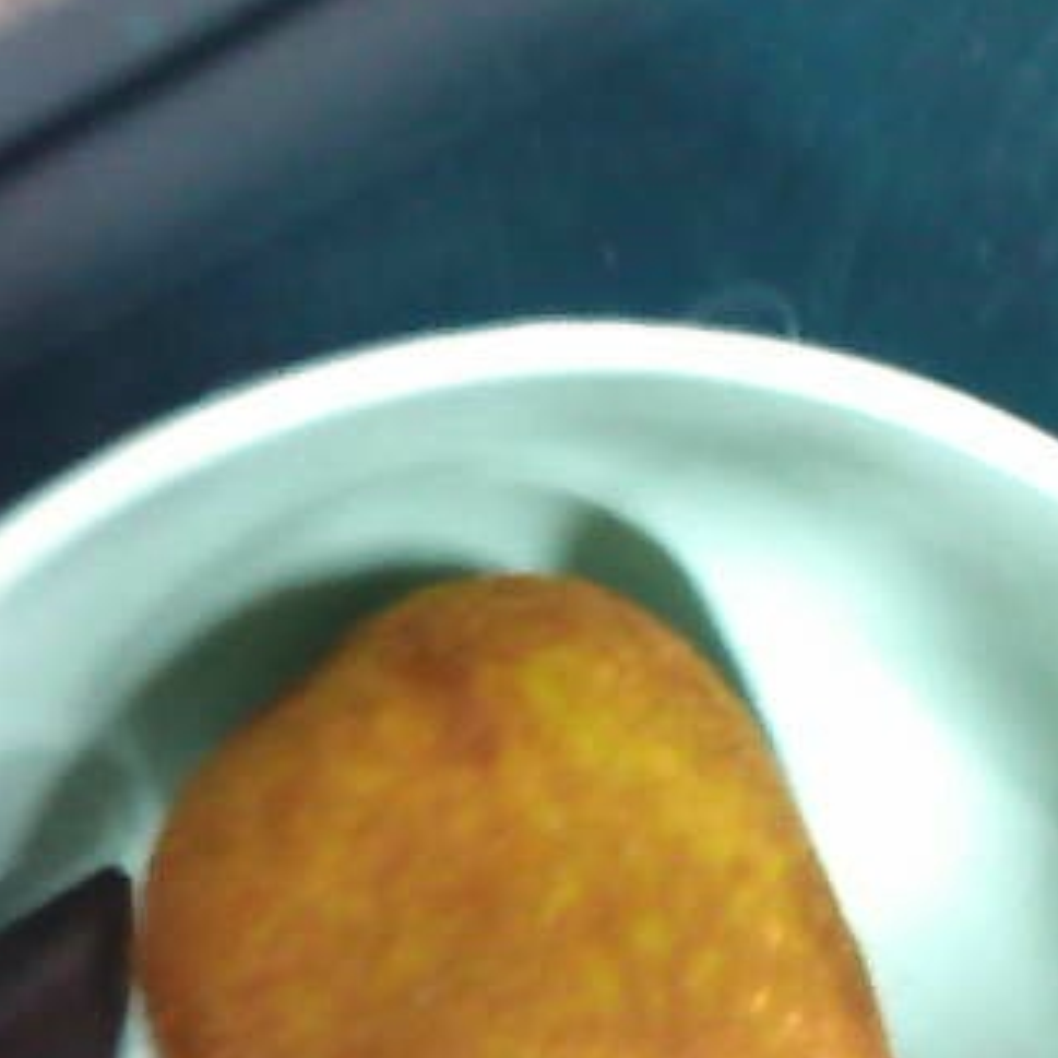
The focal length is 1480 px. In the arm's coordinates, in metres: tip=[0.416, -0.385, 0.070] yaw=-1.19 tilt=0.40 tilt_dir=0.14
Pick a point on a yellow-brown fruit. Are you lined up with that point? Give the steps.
Yellow-brown fruit: at (525, 951)
Spot straight below the gripper: (656, 901)
Offset right in the picture ≈ -0.011 m
Offset up in the picture ≈ -0.001 m
Picture right, in the arm's axes = (cos(yaw), sin(yaw)) = (cos(-1.19), sin(-1.19)) = (0.372, -0.928)
Picture up, in the arm's axes = (-sin(yaw), cos(yaw)) = (0.928, 0.372)
Move = offset right × picture right + offset up × picture up = -0.011 × (0.372, -0.928) + (-0.001) × (0.928, 0.372) = (-0.005, 0.010) m
Target = tip + move = (0.416, -0.385) + (-0.005, 0.010) = (0.411, -0.375) m
Distance to move = √((-0.005)² + 0.010²) = 0.011 m
Lined up (within 0.02 m)? 0.011 < 0.02, so yes
